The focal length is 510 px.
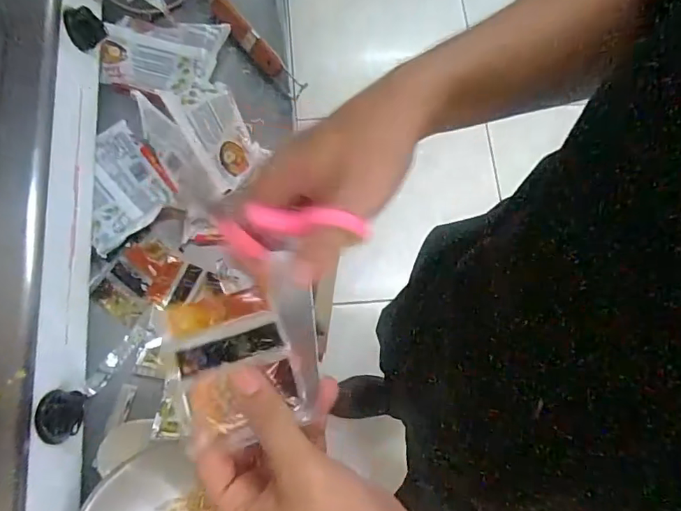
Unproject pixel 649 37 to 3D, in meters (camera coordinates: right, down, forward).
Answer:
(0.189, -0.134, 0.318)

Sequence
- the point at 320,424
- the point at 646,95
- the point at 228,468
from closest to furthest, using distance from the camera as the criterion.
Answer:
the point at 228,468, the point at 320,424, the point at 646,95

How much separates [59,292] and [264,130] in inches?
11.71

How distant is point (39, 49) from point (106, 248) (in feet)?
0.683

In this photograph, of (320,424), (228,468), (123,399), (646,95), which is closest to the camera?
(228,468)

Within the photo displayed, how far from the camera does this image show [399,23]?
1849 millimetres

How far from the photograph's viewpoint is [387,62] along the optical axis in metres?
1.949

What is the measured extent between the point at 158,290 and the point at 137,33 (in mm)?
323

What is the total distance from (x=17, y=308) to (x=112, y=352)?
0.337 ft

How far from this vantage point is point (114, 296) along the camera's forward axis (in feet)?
1.800

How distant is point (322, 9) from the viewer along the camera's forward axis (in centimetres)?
177.1

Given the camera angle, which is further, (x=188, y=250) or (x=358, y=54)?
(x=358, y=54)

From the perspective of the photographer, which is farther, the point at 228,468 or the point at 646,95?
the point at 646,95

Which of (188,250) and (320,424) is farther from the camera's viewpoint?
(188,250)

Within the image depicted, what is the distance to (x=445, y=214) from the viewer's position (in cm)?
72.9

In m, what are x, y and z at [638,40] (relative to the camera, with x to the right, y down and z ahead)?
(0.184, -0.133, 0.320)

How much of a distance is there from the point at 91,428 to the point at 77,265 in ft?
0.559

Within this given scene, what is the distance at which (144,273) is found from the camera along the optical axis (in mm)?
555

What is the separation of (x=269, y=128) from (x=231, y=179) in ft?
0.406

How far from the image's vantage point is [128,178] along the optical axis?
58.4cm

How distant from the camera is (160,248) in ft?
1.859

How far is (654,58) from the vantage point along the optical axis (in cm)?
32.4

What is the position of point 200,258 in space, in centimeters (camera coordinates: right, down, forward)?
(-15.8, 0.4, 56.9)
